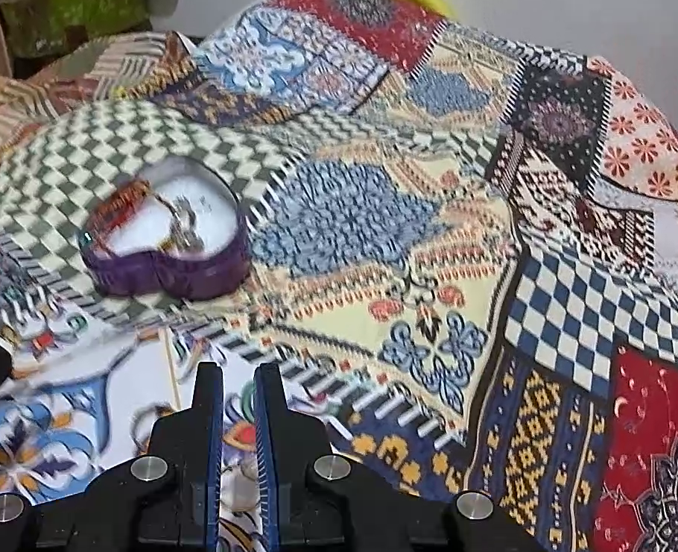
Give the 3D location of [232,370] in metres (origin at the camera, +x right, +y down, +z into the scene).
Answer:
(-0.045, 0.041, 0.195)

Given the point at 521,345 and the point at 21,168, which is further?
the point at 21,168

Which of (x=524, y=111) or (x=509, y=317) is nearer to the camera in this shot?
(x=509, y=317)

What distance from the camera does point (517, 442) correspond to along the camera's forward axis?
0.690 feet

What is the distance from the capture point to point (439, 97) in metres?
0.578

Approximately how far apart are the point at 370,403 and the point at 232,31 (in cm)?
50.7

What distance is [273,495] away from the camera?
7.5 cm

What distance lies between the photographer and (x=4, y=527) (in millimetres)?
49

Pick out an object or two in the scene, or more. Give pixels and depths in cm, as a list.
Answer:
- patchwork bedspread [578,294]: 27.3 cm

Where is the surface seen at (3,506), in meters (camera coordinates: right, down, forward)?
(-0.051, 0.039, 0.053)

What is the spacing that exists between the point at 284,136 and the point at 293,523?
0.352 m

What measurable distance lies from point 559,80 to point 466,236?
19.76 inches

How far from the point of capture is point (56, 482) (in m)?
0.141

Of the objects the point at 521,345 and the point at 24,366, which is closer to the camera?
the point at 24,366

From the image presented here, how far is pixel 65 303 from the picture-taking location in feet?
0.781

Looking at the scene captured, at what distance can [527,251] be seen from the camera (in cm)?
26.8

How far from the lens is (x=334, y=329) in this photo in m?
0.208

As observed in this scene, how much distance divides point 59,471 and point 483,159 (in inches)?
15.26
